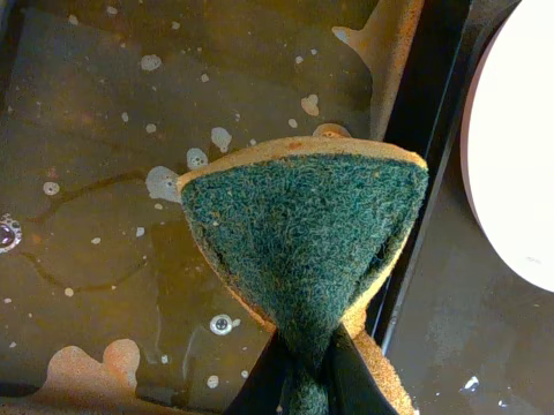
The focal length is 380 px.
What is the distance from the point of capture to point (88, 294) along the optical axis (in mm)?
176

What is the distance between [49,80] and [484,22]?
214 mm

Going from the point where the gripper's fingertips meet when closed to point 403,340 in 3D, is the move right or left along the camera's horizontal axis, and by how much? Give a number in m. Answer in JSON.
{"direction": "right", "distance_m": 0.063}

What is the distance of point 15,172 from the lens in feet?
0.547

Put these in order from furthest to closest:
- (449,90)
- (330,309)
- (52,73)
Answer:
1. (449,90)
2. (52,73)
3. (330,309)

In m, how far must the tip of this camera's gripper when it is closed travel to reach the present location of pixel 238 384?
0.113

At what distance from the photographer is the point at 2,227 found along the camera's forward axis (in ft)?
0.551

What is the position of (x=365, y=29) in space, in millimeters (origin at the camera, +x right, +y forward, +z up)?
(44, 182, 88)

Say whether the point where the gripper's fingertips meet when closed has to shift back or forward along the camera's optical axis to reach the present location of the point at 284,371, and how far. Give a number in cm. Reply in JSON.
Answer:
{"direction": "back", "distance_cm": 2.2}

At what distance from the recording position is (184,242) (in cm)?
18.0

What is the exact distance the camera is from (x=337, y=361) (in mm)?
73

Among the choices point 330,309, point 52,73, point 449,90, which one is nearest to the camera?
point 330,309

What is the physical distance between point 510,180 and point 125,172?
20.2 cm

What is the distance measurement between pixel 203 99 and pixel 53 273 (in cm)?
10.1

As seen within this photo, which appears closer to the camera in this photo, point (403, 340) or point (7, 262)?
point (7, 262)

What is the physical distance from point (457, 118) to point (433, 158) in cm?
2.6

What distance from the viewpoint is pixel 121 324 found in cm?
17.9

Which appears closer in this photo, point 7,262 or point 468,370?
point 7,262

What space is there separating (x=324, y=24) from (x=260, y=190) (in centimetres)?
13.1

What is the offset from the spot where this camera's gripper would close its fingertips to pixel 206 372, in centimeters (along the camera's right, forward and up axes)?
(-4.3, 9.2, -4.7)

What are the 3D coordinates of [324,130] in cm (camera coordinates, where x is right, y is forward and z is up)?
(2.4, 18.4, 3.8)

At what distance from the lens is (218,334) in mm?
186

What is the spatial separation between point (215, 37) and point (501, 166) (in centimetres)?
16.5

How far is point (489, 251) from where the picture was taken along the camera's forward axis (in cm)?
21.0

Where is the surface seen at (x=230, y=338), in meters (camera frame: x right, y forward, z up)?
(-0.022, 0.187, -0.064)

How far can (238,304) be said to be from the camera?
18.6cm

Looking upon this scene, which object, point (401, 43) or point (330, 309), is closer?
point (330, 309)
